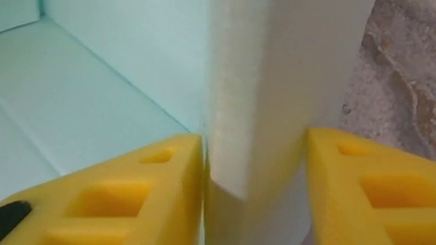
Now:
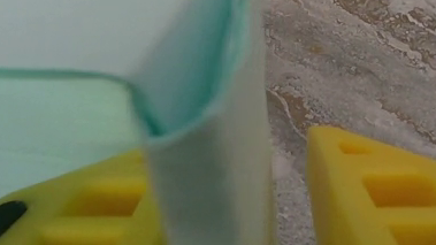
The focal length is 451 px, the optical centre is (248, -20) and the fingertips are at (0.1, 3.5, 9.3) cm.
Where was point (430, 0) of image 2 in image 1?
out of view
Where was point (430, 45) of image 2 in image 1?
out of view
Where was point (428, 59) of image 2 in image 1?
out of view
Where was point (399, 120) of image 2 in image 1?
out of view
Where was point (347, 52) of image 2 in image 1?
out of view
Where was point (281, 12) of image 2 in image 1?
out of view
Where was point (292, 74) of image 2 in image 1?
[435, 77]
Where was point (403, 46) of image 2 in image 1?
out of view
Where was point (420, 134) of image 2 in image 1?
out of view
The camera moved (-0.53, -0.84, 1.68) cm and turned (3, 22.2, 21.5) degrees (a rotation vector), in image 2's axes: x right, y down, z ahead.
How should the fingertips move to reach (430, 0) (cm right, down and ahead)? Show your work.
Match in image 1: out of view, so can't triangulate
Depth ≈ 30.6 cm
Right of the camera = (x - centre x) × depth / focal length = (430 - 248) × 30.6 / 451 = 12.3 cm
Down from the camera = (y - centre y) × depth / focal length = (0 - (-20)) × 30.6 / 451 = 1.4 cm
From the fingertips = (right, down, depth) - fingertips = (12.3, 1.4, 30.6) - (0.1, 3.5, 9.3) = (12.2, -2.1, 21.3) cm
Between the fingers? no
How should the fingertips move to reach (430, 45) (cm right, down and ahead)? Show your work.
Match in image 1: out of view, so can't triangulate
Depth ≈ 27.9 cm
Right of the camera = (x - centre x) × depth / focal length = (430 - 248) × 27.9 / 451 = 11.3 cm
Down from the camera = (y - centre y) × depth / focal length = (45 - (-20)) × 27.9 / 451 = 4.0 cm
From the fingertips = (right, down, depth) - fingertips = (11.3, 4.0, 27.9) - (0.1, 3.5, 9.3) = (11.2, 0.5, 18.6) cm
Between the fingers? no
